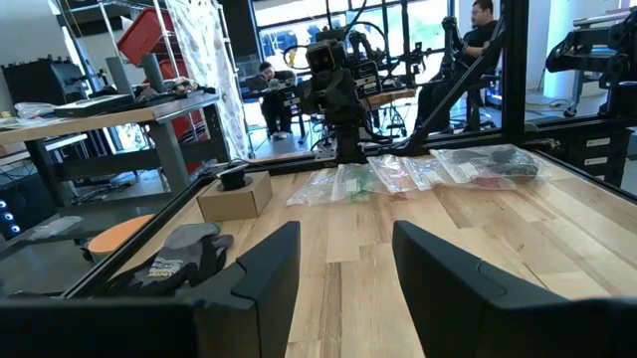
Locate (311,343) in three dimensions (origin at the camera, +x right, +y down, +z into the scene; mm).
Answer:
(-8, 143, 282)

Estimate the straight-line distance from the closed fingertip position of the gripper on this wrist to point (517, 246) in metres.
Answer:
0.321

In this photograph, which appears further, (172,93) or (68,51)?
(68,51)

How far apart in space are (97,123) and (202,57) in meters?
1.663

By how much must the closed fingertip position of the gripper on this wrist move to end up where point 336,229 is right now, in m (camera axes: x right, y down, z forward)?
(0.013, 0.047, 0.342)

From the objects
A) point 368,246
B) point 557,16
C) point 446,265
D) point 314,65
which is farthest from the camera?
point 557,16

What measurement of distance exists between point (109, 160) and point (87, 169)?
0.220m

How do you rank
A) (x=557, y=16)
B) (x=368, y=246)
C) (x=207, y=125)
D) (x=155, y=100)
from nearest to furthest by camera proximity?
(x=368, y=246)
(x=155, y=100)
(x=207, y=125)
(x=557, y=16)

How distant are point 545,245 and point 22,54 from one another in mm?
5544

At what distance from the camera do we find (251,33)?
339.9cm

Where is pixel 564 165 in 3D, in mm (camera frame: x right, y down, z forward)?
(404, -27, 527)

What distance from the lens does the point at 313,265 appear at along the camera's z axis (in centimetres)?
38.5

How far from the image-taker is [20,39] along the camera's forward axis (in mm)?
3877

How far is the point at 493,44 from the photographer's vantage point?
0.650 metres

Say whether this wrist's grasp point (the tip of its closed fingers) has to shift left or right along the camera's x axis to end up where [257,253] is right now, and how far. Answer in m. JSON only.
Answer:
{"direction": "left", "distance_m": 0.026}

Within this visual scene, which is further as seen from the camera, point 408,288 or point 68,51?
point 68,51

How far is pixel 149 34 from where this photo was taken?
99.25 inches

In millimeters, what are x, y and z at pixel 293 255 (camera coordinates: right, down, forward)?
(-7, 19, 85)

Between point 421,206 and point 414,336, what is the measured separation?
225 millimetres

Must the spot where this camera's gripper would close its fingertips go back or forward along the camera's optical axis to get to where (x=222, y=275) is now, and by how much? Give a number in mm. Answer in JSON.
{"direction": "back", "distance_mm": 43}

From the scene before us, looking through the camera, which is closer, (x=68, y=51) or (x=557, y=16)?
(x=557, y=16)

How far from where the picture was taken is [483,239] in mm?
374

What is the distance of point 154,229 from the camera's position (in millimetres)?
569

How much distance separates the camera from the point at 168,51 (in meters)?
2.603

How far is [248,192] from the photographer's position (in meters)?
0.558

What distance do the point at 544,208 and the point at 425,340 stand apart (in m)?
0.414

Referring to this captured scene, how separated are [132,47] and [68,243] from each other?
5.358 feet
